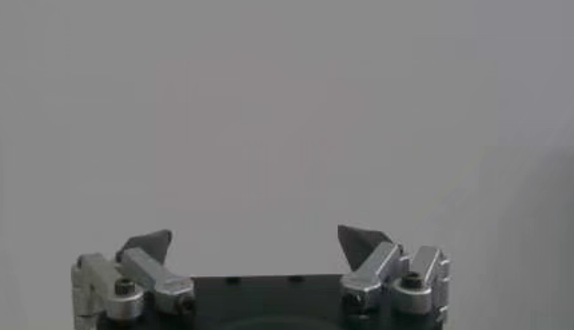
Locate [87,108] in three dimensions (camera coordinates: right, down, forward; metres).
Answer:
(-0.229, -0.064, 0.486)

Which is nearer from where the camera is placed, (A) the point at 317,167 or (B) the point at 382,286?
(B) the point at 382,286

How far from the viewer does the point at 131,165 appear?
1.600 feet

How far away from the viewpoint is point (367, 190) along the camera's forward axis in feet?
1.735

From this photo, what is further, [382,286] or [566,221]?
[566,221]

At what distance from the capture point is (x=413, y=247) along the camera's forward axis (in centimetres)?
52.9

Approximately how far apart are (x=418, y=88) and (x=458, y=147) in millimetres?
85

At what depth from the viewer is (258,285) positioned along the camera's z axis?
0.161 meters

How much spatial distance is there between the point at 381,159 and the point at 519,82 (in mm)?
210

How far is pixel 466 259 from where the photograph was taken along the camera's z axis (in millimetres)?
538

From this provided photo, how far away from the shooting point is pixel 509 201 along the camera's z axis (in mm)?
555

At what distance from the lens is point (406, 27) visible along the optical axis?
56.1cm

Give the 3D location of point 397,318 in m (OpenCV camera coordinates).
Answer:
(0.035, 0.049, 0.149)

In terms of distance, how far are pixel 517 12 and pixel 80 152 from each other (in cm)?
57.2

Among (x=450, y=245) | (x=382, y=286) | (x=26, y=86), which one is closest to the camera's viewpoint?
(x=382, y=286)

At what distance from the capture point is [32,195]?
0.467 meters

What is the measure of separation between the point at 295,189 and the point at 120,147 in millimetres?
205

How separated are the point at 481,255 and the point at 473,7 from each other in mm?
310

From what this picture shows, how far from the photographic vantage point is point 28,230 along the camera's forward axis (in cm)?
46.2

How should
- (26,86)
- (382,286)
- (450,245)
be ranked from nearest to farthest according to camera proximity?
(382,286) → (26,86) → (450,245)

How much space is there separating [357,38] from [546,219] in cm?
31.4

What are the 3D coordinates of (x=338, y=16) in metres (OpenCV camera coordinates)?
(0.063, -0.184, 0.548)

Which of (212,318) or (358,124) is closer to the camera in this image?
(212,318)
